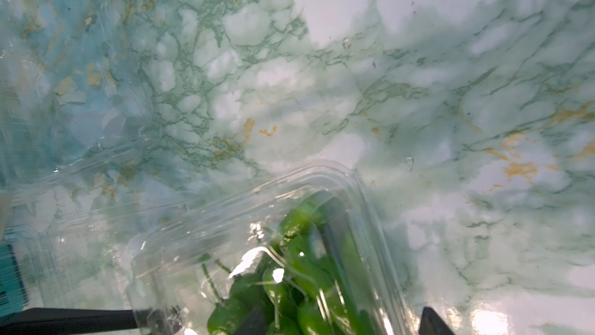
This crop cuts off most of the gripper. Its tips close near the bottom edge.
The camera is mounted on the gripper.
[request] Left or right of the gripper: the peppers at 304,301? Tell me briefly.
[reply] Looks like left.
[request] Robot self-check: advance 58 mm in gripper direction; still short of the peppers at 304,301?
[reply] Nope.
